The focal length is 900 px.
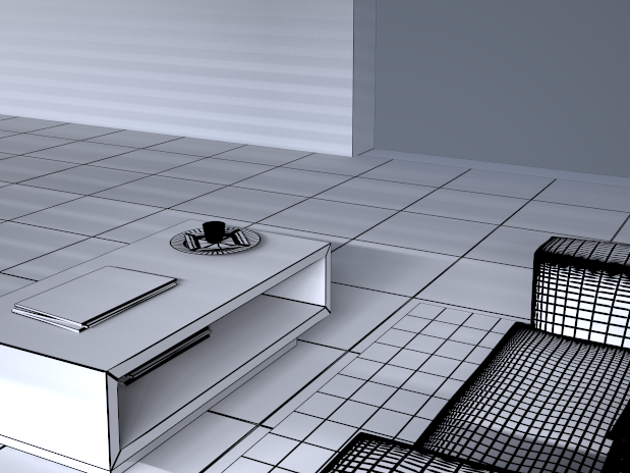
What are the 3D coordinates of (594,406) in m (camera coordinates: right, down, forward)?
(0.73, 0.44, 2.37)

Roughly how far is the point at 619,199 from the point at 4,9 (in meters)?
5.52

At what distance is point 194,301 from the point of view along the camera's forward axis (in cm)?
286

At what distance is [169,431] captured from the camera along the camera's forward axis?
2.85 metres

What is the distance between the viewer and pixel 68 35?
7.62 metres

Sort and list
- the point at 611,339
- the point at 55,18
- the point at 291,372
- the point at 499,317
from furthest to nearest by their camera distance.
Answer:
the point at 55,18 > the point at 499,317 > the point at 291,372 > the point at 611,339

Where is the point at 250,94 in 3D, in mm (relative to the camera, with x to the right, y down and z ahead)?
(-494, -1089, 6866)

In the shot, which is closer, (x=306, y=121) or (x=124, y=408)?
(x=124, y=408)

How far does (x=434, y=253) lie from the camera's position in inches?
177

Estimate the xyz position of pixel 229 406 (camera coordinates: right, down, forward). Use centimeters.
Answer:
(-27, 54, 305)

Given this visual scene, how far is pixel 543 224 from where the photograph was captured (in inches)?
194

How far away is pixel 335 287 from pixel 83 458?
1.71 metres

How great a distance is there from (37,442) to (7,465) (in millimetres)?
196

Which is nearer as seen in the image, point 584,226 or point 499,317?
point 499,317

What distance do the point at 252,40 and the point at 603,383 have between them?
480cm

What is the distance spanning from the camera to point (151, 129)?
24.4ft

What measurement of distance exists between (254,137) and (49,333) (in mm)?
4439

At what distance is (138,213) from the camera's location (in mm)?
5185

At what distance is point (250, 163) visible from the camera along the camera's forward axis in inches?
251

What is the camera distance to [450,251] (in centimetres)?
451

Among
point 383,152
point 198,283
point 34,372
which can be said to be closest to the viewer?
point 34,372

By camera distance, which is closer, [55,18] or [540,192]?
[540,192]

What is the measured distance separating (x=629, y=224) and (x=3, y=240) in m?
3.34
